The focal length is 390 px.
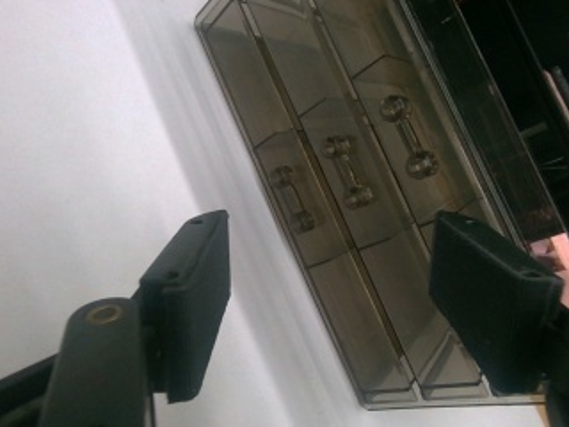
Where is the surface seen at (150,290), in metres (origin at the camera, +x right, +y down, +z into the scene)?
(-0.023, 0.013, 0.066)

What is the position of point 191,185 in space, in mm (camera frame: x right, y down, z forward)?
(-43, -13, 179)

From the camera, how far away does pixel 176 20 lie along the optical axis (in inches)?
8.30

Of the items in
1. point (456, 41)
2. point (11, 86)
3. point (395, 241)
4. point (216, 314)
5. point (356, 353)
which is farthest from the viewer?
point (456, 41)

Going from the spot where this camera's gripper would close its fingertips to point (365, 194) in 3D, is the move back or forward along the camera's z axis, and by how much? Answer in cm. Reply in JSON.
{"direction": "forward", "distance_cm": 6.2}

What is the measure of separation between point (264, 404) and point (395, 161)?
118 millimetres

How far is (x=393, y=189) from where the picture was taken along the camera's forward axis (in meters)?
0.17

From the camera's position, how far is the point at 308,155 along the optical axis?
19.0 centimetres

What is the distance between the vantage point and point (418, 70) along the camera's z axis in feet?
0.50

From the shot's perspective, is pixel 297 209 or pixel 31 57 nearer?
pixel 31 57

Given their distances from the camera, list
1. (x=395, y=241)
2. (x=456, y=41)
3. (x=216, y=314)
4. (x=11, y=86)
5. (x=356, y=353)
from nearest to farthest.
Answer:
(x=216, y=314) < (x=11, y=86) < (x=395, y=241) < (x=356, y=353) < (x=456, y=41)

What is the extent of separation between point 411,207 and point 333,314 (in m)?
0.07

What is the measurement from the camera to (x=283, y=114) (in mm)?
195

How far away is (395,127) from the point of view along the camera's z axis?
16.0cm

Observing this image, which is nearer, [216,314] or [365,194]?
[216,314]

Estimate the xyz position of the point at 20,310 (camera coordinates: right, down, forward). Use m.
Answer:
(-0.080, 0.030, 0.118)

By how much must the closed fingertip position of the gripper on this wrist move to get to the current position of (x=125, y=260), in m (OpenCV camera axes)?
(-0.069, 0.011, 0.033)

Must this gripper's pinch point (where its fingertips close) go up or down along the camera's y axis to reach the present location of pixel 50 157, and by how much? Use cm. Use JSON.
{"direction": "up", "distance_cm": 2.7}

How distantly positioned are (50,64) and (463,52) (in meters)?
0.24

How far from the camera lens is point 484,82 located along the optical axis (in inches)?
9.74

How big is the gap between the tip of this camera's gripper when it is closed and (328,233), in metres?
0.08

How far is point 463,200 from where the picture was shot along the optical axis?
152 millimetres

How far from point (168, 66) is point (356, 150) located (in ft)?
0.34

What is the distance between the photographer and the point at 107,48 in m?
0.17

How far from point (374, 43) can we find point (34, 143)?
0.14m

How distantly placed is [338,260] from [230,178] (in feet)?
0.22

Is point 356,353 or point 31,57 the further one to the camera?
point 356,353
